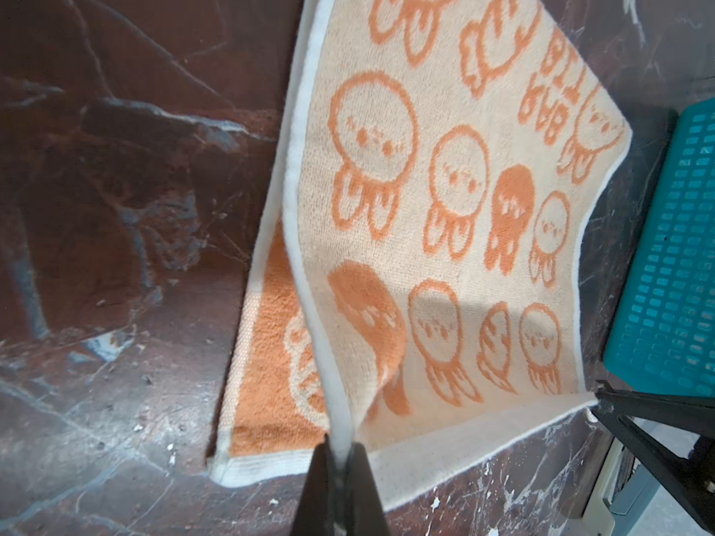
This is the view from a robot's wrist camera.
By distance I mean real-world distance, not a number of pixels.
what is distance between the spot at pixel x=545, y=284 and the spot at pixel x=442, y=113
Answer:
0.159 metres
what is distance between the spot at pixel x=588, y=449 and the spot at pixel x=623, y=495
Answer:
0.111 metres
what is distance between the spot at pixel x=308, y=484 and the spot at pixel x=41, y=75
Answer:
0.122 metres
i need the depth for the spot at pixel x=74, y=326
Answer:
0.102 metres
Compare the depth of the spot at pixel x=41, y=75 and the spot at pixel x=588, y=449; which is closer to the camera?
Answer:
The spot at pixel x=41, y=75
